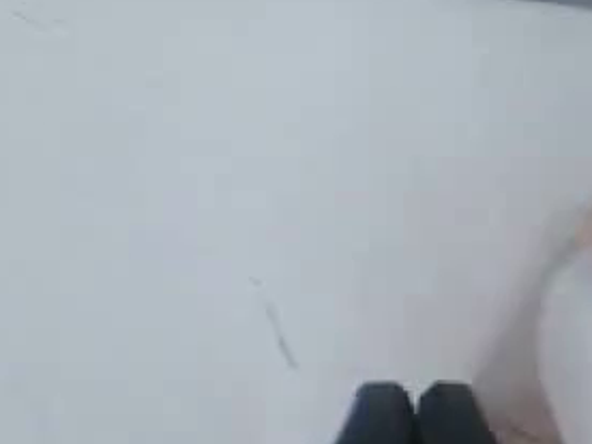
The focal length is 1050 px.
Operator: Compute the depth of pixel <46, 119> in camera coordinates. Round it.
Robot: 43 cm
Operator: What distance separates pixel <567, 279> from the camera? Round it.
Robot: 25 cm
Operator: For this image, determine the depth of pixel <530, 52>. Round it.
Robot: 62 cm
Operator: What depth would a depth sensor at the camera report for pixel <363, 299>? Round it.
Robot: 41 cm
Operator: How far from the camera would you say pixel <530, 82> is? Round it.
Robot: 58 cm
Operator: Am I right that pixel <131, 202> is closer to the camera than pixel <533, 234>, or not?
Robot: yes
